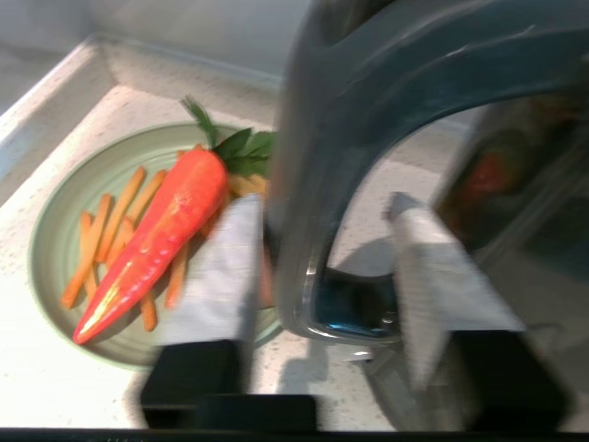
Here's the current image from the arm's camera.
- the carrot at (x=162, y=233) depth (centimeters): 25.8
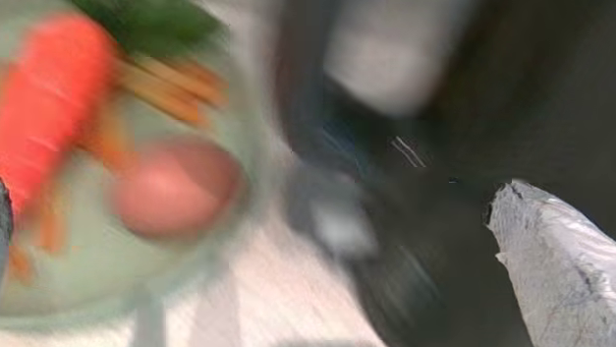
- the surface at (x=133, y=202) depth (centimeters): 26.0
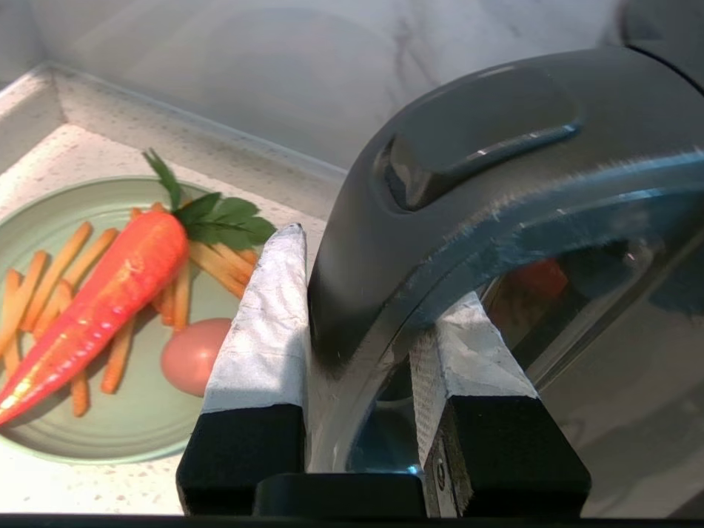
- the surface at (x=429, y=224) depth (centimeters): 9.1
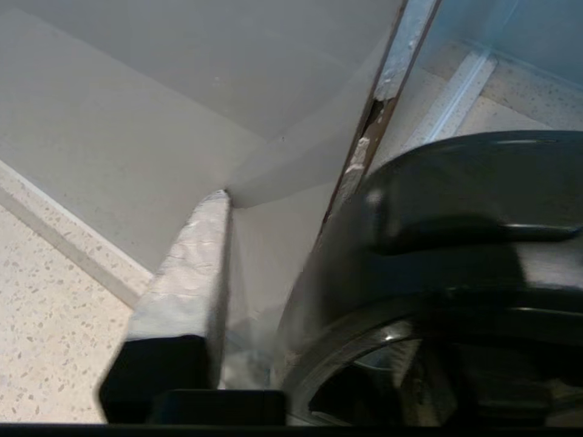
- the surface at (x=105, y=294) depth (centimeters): 26.6
